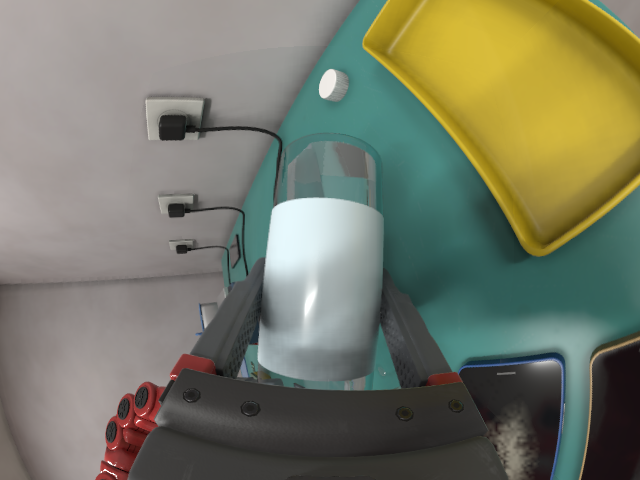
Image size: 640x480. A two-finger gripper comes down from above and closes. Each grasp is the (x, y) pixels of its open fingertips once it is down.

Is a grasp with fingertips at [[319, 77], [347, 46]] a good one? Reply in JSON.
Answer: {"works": false, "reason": "misses"}

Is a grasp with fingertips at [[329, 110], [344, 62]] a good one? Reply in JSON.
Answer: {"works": true}

